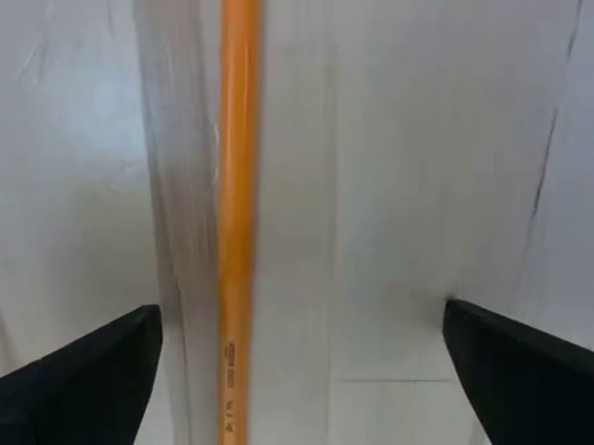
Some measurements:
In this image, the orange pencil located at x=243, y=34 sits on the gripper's left.
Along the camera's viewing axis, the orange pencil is 8.8 centimeters out.
